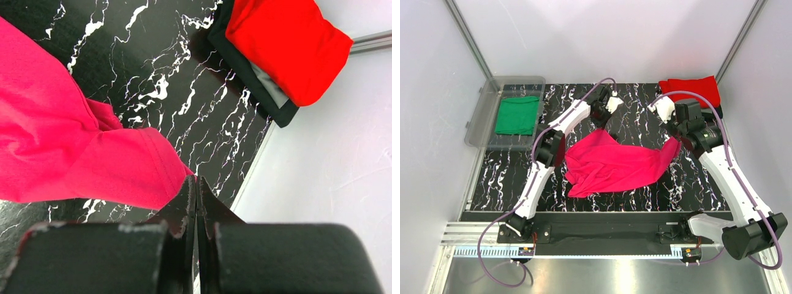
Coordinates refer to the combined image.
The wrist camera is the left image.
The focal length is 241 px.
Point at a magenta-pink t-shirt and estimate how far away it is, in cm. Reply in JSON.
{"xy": [73, 141], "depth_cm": 26.0}
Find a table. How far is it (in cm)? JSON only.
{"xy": [153, 79], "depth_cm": 37.8}
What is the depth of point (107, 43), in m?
0.334
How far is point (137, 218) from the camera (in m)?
0.395
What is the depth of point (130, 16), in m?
0.346
